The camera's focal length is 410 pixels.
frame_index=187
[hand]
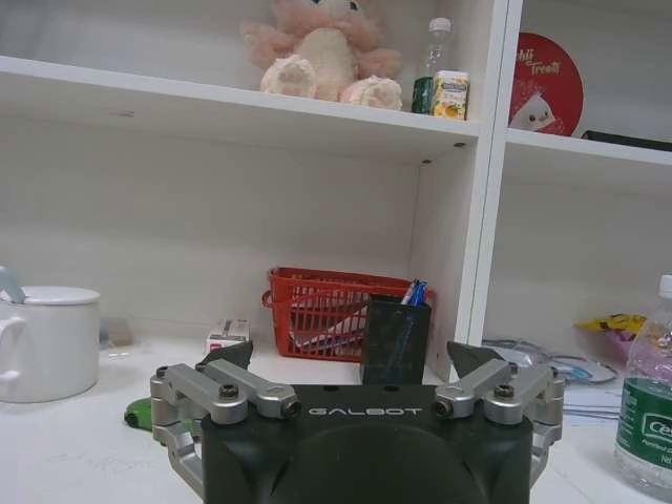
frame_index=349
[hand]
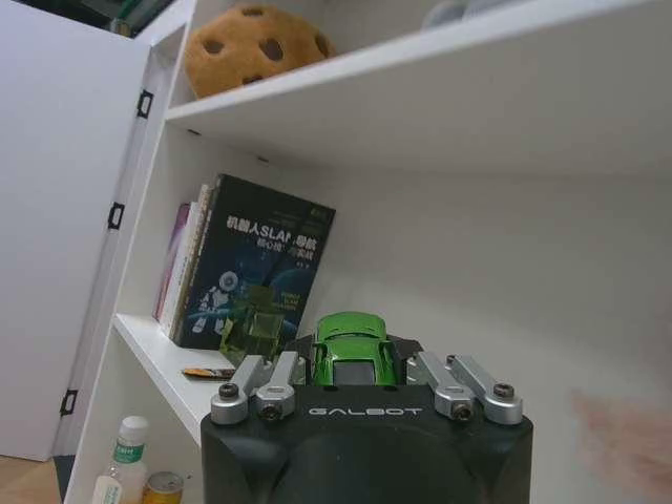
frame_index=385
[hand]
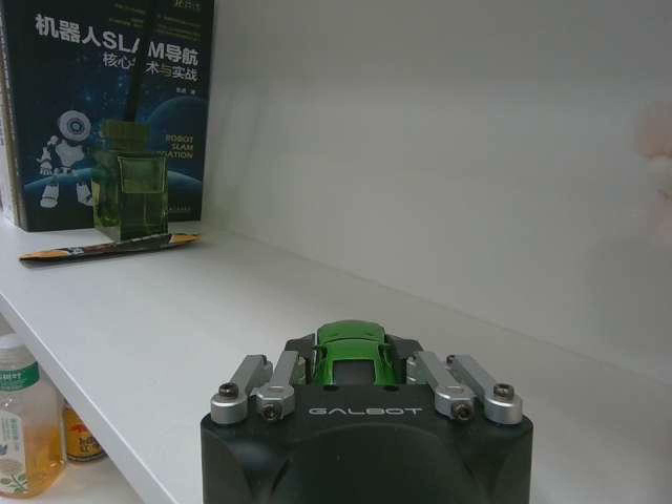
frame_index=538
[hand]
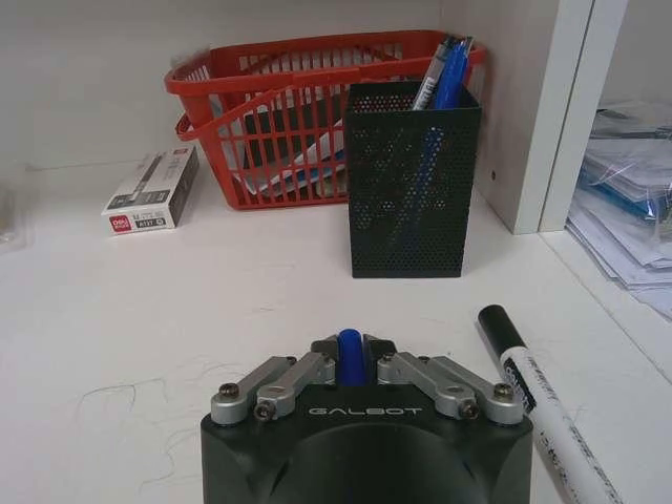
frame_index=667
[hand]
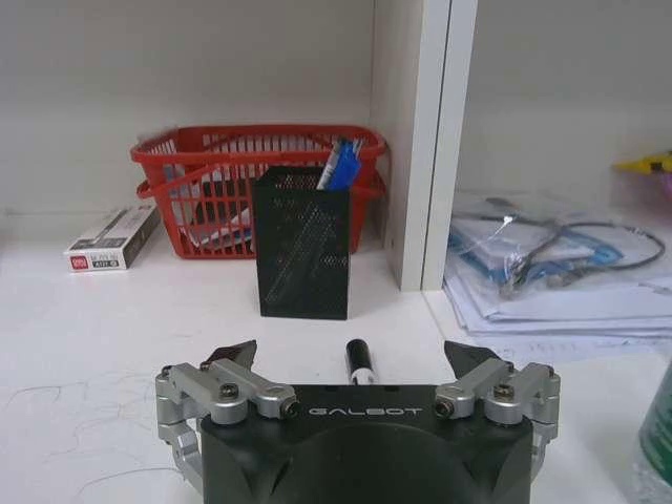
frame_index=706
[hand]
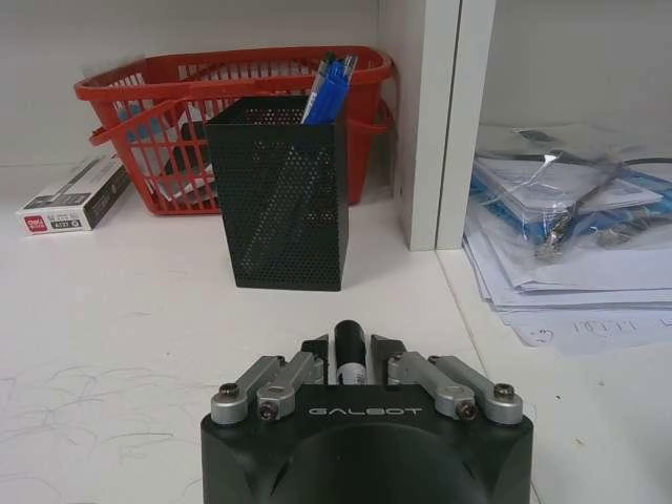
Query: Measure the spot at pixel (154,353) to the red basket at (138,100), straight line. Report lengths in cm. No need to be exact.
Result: About 18 cm
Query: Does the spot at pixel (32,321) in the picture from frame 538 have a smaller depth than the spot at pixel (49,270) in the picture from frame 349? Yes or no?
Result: Yes
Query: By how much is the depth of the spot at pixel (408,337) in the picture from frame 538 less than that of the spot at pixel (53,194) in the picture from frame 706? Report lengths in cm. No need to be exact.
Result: 14 cm
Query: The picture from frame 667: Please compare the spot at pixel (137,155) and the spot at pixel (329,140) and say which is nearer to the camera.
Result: The spot at pixel (137,155)
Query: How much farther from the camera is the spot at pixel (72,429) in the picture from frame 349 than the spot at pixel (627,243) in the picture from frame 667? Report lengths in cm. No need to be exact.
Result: 144 cm
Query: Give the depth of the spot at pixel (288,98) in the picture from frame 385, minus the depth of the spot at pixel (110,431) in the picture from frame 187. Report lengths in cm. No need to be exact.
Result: 6 cm
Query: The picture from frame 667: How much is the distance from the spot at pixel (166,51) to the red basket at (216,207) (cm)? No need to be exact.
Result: About 24 cm
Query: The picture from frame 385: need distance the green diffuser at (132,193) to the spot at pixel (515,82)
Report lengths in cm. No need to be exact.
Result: About 33 cm
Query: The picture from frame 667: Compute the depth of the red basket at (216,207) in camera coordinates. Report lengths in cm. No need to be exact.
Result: About 40 cm
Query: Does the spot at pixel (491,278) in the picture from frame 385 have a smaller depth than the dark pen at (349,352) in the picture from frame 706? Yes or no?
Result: No
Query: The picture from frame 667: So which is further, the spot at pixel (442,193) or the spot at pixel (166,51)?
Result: The spot at pixel (166,51)
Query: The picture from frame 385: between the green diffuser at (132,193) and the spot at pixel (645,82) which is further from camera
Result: The green diffuser at (132,193)
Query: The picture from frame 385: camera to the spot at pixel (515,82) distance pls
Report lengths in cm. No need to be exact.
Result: About 26 cm
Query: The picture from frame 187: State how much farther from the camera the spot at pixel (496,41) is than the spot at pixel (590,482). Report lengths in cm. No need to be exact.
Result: About 18 cm
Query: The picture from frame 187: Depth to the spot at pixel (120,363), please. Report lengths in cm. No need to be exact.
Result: About 50 cm
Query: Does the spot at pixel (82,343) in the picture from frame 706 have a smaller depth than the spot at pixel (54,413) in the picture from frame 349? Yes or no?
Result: Yes
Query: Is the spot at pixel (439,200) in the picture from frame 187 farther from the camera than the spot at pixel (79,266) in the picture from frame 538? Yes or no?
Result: Yes
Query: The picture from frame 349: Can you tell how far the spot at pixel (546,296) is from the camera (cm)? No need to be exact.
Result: About 40 cm
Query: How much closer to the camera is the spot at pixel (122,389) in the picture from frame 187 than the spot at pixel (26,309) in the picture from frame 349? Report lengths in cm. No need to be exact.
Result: 130 cm
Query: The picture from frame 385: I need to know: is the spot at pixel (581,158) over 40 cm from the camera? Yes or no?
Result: No
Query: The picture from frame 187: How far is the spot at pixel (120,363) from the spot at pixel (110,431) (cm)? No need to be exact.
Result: About 17 cm
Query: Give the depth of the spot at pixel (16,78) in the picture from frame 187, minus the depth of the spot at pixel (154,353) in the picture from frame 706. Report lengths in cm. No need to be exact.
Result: 25 cm
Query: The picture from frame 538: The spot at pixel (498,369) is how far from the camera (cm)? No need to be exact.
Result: About 21 cm
